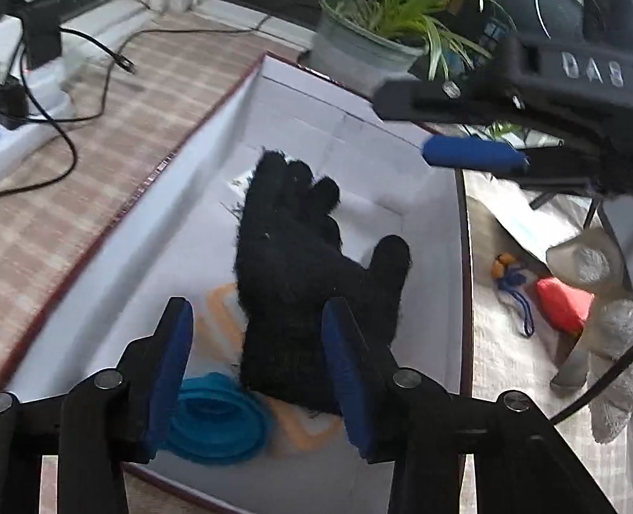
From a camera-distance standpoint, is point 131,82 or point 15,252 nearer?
point 15,252

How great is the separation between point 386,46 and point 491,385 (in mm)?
370

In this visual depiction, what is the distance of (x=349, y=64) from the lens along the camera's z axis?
1.362 ft

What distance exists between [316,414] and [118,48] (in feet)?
1.55

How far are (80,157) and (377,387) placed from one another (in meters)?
0.31

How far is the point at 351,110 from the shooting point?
0.30 m

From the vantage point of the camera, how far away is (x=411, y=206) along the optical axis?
1.188 ft

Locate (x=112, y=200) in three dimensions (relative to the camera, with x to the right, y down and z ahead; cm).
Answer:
(-15.9, -4.2, 26.4)

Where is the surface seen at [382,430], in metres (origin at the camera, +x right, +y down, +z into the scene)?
(0.015, 0.036, 0.073)

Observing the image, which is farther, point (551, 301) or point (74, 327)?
point (551, 301)

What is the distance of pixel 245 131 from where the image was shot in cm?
34.2

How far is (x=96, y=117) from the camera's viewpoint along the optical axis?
0.990 feet

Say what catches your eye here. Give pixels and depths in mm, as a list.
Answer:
- desk (19, 232): 215 mm

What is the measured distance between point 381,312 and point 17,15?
35.8 centimetres

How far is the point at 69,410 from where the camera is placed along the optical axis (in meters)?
0.06

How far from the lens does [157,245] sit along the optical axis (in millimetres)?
235

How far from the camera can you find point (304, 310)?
0.19 meters

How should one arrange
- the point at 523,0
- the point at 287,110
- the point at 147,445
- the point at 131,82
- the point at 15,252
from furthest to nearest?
the point at 523,0 > the point at 131,82 > the point at 287,110 > the point at 15,252 > the point at 147,445
